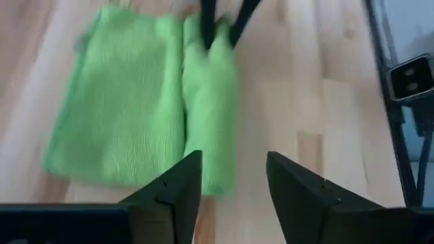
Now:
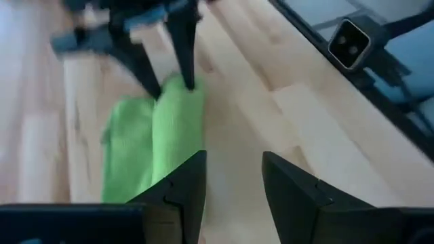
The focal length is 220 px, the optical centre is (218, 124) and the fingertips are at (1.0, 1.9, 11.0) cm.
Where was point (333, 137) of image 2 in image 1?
[351, 146]
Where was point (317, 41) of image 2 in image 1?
[380, 60]
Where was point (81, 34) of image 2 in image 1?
out of view
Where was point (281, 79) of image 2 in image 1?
[336, 73]
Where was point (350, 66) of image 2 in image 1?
[398, 99]
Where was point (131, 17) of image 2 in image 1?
out of view
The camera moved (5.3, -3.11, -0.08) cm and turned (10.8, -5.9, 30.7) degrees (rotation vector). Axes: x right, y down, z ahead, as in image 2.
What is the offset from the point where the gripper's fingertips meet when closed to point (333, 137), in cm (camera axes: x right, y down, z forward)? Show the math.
Same point in image 1: (351, 146)
Lens distortion: small
Corrected for the turn = (351, 146) rotated by (-10.8, 5.9, -30.7) degrees = (387, 106)
Disparity in x = 387 - 333 = 54 px
Pixels from centre = 387 - 218 = 169 px
Depth = (focal length · move right - pixels from centre · move ahead) / disparity = (220 · 5.3 - 169 · (-0.08)) / 54 = (1166 - (-13.52)) / 54 = 1179.52 / 54 = 21.8 cm
Right of the camera = (x - centre x) · depth / focal length = (333 - 218) · 21.8 / 220 = 11.4 cm
Down from the camera = (y - centre y) · depth / focal length = (137 - 124) · 21.8 / 220 = 1.3 cm
From the fingertips = (right, down, depth) - fingertips = (11.4, 1.3, 21.8) - (1.0, 1.9, 11.0) = (10.4, -0.6, 10.8) cm
Between the fingers? no
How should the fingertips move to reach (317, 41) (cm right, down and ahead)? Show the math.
Same point in image 1: (380, 60)
Lens distortion: small
Corrected for the turn = (380, 60) rotated by (-10.8, 5.9, -30.7) degrees = (357, 20)
Disparity in x = 357 - 317 = 40 px
Pixels from centre = 357 - 218 = 139 px
Depth = (focal length · move right - pixels from centre · move ahead) / disparity = (220 · 5.3 - 139 · (-0.08)) / 40 = (1166 - (-11.12)) / 40 = 1177.12 / 40 = 29.4 cm
Right of the camera = (x - centre x) · depth / focal length = (317 - 218) · 29.4 / 220 = 13.2 cm
Down from the camera = (y - centre y) · depth / focal length = (41 - 124) · 29.4 / 220 = -11.1 cm
From the fingertips = (right, down, depth) - fingertips = (13.2, -11.1, 29.4) - (1.0, 1.9, 11.0) = (12.2, -13.0, 18.4) cm
Between the fingers? no
